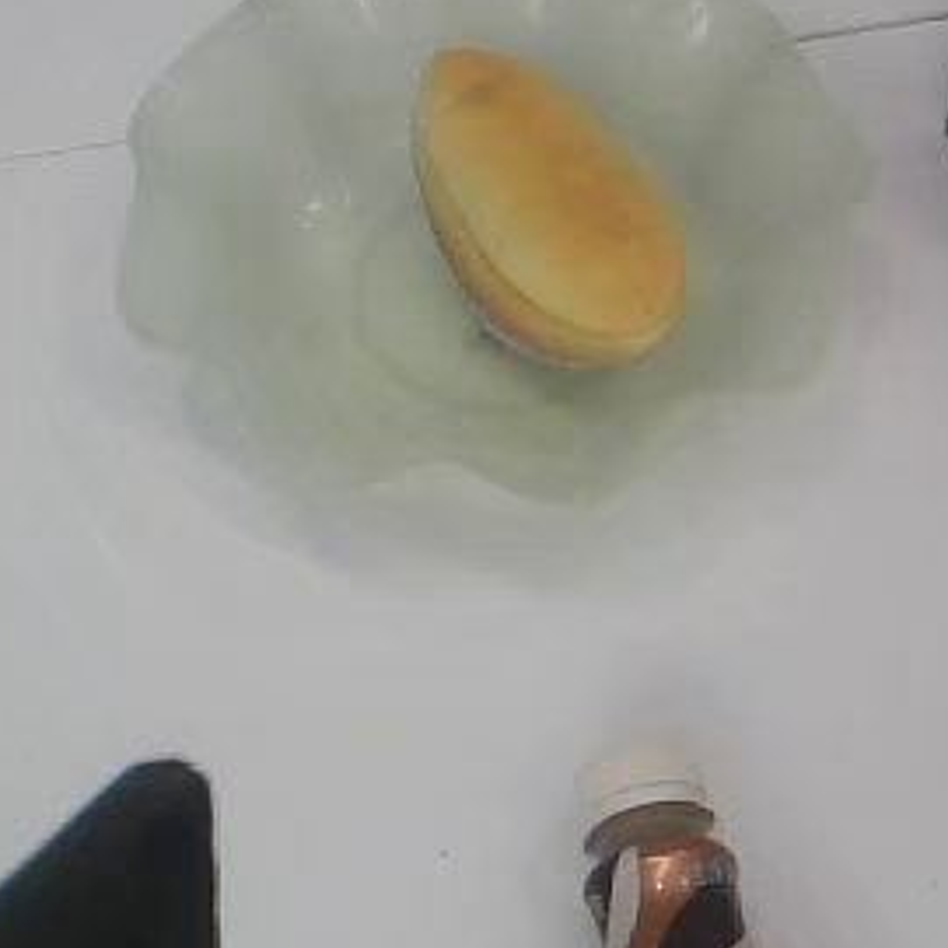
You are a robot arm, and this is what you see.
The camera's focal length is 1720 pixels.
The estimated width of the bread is 6.0 cm.
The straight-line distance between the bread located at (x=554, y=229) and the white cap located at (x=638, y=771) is 15.4 cm.
